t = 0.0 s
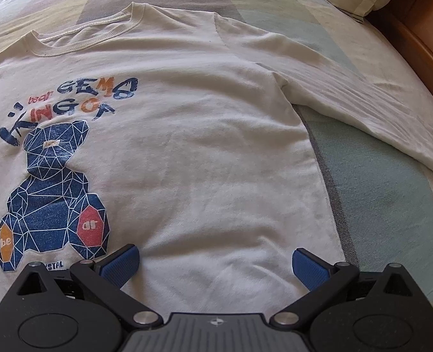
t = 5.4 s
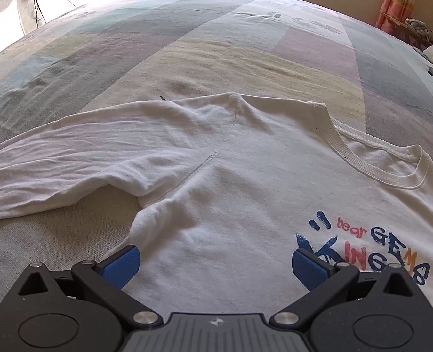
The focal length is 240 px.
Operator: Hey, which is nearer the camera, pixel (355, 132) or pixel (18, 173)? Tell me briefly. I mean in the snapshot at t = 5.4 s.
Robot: That would be pixel (18, 173).
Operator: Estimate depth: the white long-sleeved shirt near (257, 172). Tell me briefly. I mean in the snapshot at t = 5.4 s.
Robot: It's about 0.216 meters away.
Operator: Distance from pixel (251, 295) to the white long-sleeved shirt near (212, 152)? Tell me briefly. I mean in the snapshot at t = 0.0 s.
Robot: They're about 0.105 meters apart.
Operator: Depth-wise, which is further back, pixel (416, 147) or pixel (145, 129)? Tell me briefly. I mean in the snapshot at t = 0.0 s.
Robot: That would be pixel (416, 147).
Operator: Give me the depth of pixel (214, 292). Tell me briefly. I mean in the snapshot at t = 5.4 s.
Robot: Roughly 0.151 meters from the viewpoint.
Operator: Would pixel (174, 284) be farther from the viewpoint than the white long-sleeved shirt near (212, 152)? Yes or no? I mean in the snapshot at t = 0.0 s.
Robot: No.
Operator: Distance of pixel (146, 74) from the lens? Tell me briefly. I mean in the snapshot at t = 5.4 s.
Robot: About 0.314 meters from the camera.
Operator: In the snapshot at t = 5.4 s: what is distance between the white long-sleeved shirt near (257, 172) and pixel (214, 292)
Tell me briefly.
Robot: approx 0.112 meters
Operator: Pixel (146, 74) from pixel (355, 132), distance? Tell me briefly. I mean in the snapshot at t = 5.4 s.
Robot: I get 0.293 meters.
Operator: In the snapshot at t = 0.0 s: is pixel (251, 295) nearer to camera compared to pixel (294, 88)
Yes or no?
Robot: Yes.
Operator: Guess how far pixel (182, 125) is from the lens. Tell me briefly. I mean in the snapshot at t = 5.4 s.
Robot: 0.250 meters.
